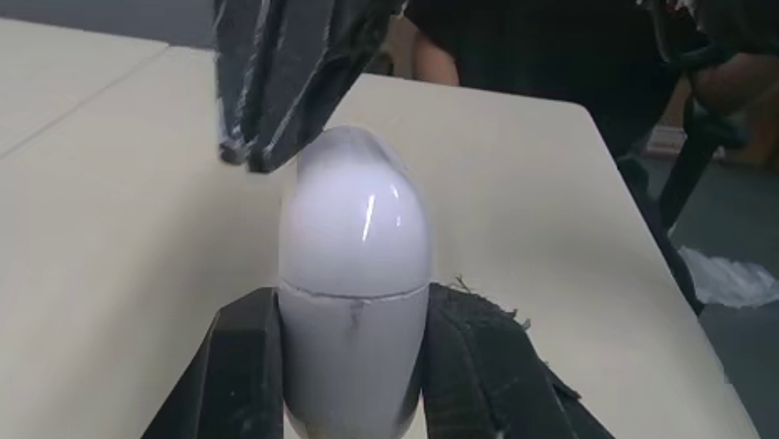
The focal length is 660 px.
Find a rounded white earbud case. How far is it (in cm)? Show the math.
Position in the image: (354, 232)
Edge pixels: (279, 292), (427, 292)
Apparent size = 427 - 279 = 148 px
True size ≈ 1.8 cm
Depth = focal length × true size / apparent size = 660 × 1.8 / 148 = 8.0 cm
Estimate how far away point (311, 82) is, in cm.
8.9
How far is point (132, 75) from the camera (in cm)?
54.0
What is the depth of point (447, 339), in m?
0.076
